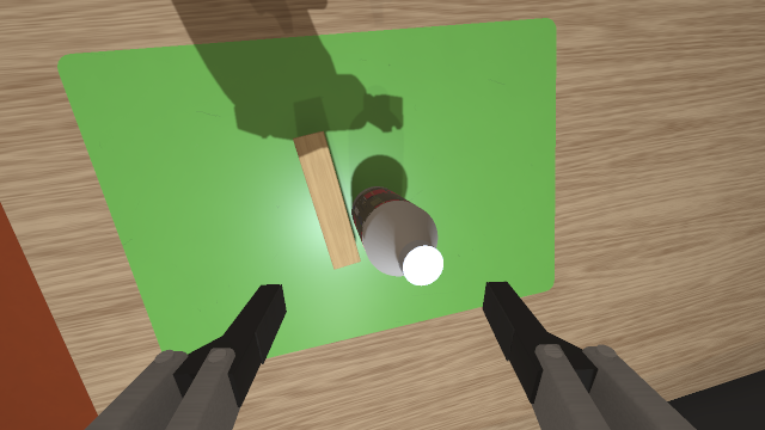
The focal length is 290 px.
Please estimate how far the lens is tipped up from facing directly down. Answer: 16°
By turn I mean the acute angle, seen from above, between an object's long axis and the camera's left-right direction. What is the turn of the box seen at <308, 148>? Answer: 76°
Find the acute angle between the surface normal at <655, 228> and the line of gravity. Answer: 0°
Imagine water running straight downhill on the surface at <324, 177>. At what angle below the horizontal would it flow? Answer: 0°
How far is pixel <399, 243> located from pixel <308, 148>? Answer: 6 inches
